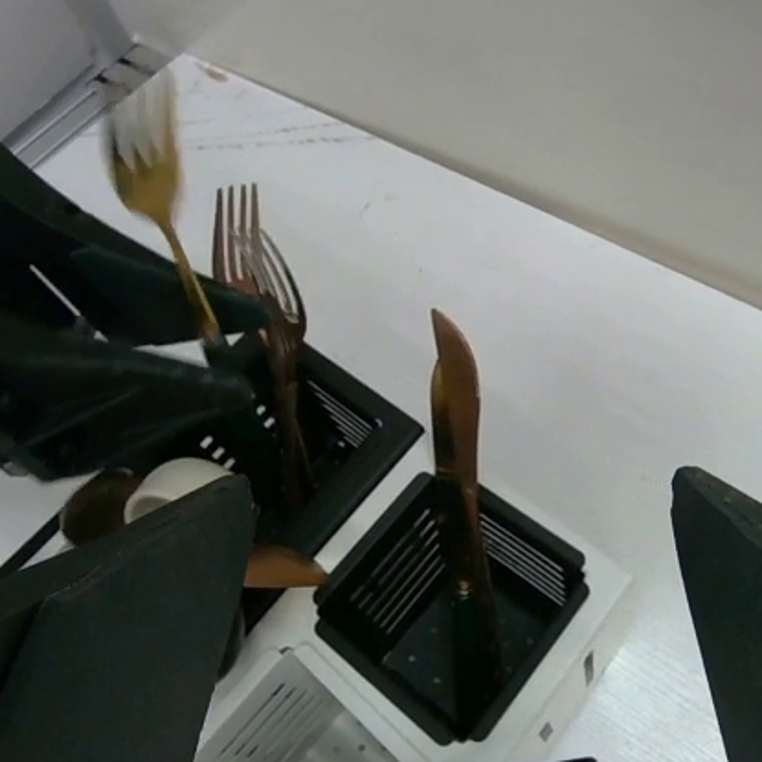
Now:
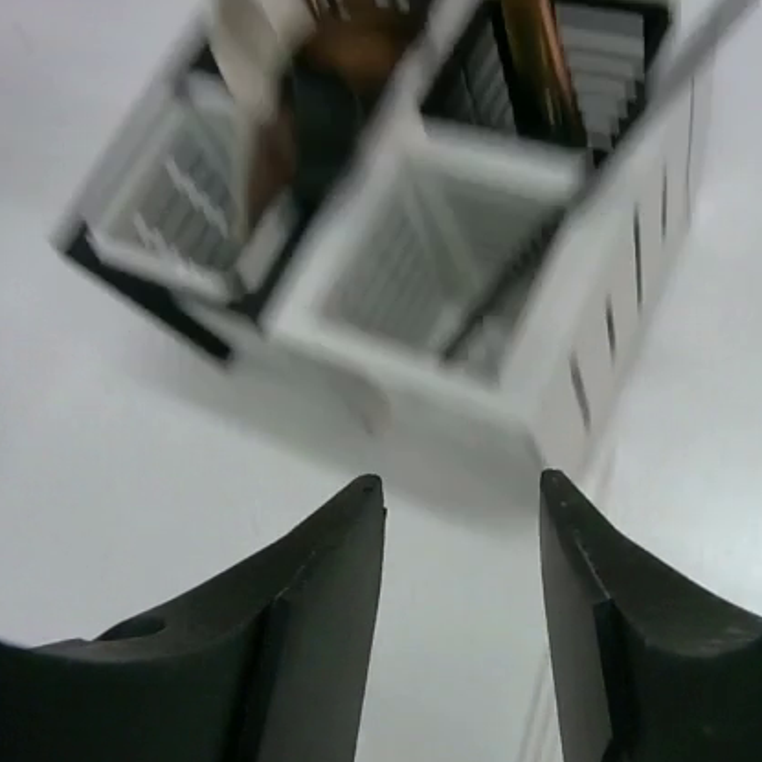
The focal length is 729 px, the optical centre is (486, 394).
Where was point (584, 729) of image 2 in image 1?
on the gripper
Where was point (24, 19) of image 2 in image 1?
hidden
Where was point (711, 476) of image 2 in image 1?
out of view
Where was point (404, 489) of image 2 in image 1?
out of view
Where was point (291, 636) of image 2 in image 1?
on the gripper
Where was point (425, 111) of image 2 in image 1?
[324, 598]
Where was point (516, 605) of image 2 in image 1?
out of view
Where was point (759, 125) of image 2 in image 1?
hidden
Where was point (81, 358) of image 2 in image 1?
out of view
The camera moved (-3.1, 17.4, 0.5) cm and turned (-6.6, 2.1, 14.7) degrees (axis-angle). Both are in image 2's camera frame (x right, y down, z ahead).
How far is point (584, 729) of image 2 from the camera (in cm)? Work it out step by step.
In image 1: it moves with the camera, so can't triangulate
Depth ≈ 8.0 cm
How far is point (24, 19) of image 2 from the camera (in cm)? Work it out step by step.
In image 1: hidden, so can't triangulate
Depth ≈ 56.0 cm
